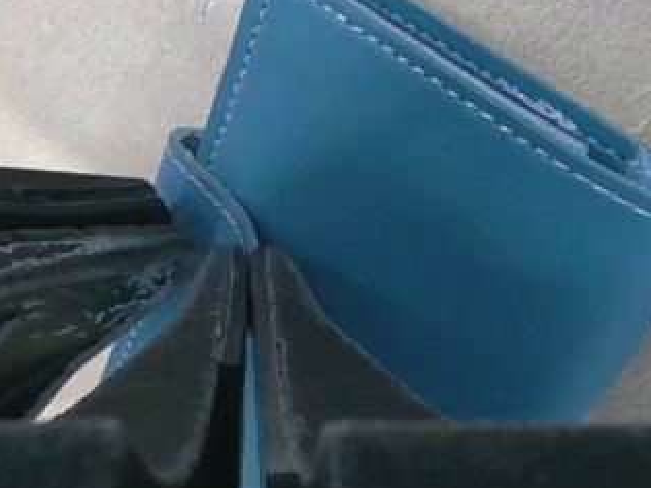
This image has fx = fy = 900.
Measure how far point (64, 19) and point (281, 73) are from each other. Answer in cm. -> Roughly 7 centimeters in a straight line.
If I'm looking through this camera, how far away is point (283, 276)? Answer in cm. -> Point (283, 276) sits about 13 centimeters away.
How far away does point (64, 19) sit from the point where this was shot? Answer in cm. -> 19 centimeters from the camera.
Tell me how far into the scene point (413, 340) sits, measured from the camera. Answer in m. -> 0.14 meters from the camera.
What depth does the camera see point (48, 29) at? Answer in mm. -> Roughly 191 millimeters.
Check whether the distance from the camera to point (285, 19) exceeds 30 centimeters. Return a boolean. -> false
